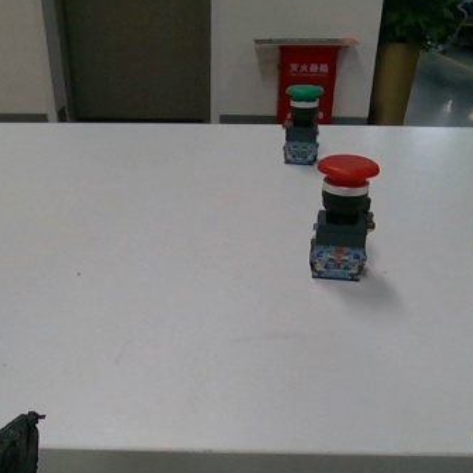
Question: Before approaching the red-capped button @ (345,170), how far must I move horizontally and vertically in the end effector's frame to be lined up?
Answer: right 3 inches and down 1 inch

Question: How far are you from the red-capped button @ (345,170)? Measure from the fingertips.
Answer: 10 inches

